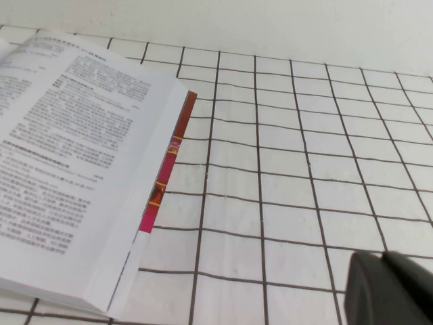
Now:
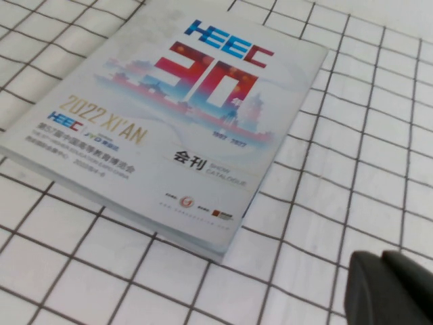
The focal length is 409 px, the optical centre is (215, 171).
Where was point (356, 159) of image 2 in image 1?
[257, 172]
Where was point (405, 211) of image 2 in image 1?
[319, 210]
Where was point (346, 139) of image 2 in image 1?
[243, 156]
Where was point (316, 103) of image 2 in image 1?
[206, 129]
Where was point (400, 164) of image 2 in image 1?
[302, 167]
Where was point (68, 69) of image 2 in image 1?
out of view
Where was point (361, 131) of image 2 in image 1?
[256, 146]
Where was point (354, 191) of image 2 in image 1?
[263, 203]
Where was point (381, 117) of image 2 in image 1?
[272, 130]
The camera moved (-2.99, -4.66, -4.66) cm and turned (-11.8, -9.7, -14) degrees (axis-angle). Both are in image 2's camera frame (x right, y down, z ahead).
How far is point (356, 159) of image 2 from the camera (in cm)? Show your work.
In image 1: (257, 172)
Lens distortion: small
Without the rotation = (257, 172) rotated by (11.8, 9.7, 14) degrees = (339, 105)
Disparity in y = 105 - 159 = -54 px
Pixels from centre = 105 - 171 = -66 px
Depth = (focal length · move down - pixels from centre · move ahead) / disparity = (409 · (-4.66) - (-66) · (-4.66)) / (-54) = (-1905.94 - 307.56) / (-54) = -2213.5 / (-54) = 41.0 cm
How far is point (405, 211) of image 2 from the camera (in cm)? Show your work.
In image 1: (319, 210)
Lens distortion: small
Without the rotation = (319, 210) rotated by (11.8, 9.7, 14) degrees = (393, 160)
Disparity in y = 160 - 211 = -51 px
Pixels from centre = 160 - 171 = -11 px
Depth = (focal length · move down - pixels from centre · move ahead) / disparity = (409 · (-4.66) - (-11) · (-4.66)) / (-51) = (-1905.94 - 51.26) / (-51) = -1957.2 / (-51) = 38.4 cm
